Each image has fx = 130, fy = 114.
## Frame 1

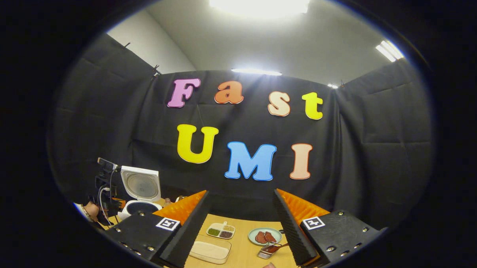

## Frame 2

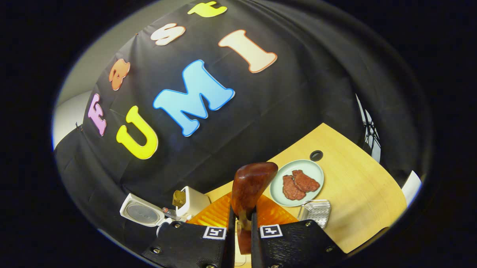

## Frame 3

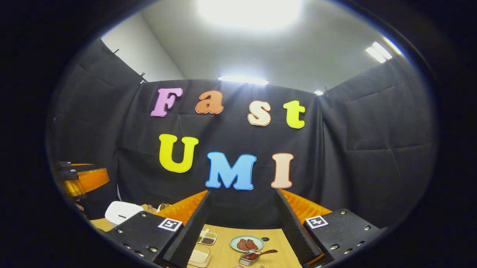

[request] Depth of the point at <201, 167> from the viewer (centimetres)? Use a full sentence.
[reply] The range from the camera to the point at <201, 167> is 84.3 centimeters.
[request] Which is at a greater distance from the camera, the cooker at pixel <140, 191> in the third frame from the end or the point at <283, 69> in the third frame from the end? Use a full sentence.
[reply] Between the cooker at pixel <140, 191> in the third frame from the end and the point at <283, 69> in the third frame from the end, the greater distance from the camera belongs to the point at <283, 69> in the third frame from the end.
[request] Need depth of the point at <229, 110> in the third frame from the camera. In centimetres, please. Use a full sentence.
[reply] Measured from the camera, the point at <229, 110> in the third frame is 98.6 centimeters away.
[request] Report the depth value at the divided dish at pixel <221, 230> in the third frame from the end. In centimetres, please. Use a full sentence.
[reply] The divided dish at pixel <221, 230> in the third frame from the end sits 53.2 centimeters from the camera.
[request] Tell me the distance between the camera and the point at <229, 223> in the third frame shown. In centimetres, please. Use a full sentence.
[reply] The point at <229, 223> in the third frame shown has a depth from the camera of 72.9 centimeters.
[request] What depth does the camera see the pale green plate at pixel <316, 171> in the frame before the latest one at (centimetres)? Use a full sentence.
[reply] The pale green plate at pixel <316, 171> in the frame before the latest one sits 35.9 centimeters from the camera.
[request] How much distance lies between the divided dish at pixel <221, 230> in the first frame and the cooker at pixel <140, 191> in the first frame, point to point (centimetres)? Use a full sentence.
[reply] Between the divided dish at pixel <221, 230> in the first frame and the cooker at pixel <140, 191> in the first frame, the distance is 53.7 centimeters.
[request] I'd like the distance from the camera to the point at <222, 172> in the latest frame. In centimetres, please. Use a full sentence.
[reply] The point at <222, 172> in the latest frame is at a depth of 84.5 centimeters.
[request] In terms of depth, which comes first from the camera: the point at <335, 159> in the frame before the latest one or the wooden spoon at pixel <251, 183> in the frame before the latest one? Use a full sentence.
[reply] Looking at the point at <335, 159> in the frame before the latest one and the wooden spoon at pixel <251, 183> in the frame before the latest one, what sits nearer the lens is the wooden spoon at pixel <251, 183> in the frame before the latest one.
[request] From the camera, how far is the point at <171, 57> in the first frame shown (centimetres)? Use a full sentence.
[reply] The estimated depth of the point at <171, 57> in the first frame shown from the camera is 189.6 centimeters.
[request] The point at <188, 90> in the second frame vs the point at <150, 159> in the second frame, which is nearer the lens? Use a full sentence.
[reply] Out of the point at <188, 90> in the second frame and the point at <150, 159> in the second frame, closest to the camera is the point at <188, 90> in the second frame.
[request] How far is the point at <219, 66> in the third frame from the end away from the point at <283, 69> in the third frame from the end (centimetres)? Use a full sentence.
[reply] Measured point to point, the point at <219, 66> in the third frame from the end and the point at <283, 69> in the third frame from the end are 155.8 centimeters apart.
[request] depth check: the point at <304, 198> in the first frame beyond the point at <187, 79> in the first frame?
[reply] nope
